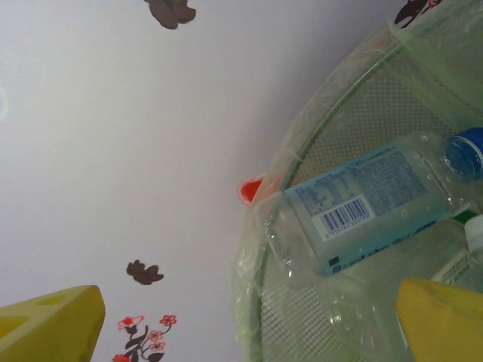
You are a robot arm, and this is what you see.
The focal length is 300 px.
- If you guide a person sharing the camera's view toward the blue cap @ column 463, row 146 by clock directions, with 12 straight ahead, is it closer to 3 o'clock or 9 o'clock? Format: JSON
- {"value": "3 o'clock"}
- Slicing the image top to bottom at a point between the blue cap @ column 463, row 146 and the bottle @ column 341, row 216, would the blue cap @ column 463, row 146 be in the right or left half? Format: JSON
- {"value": "right"}
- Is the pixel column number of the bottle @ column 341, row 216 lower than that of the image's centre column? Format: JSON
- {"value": "no"}
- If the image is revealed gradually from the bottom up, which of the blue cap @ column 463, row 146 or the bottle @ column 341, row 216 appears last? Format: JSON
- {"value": "the blue cap"}
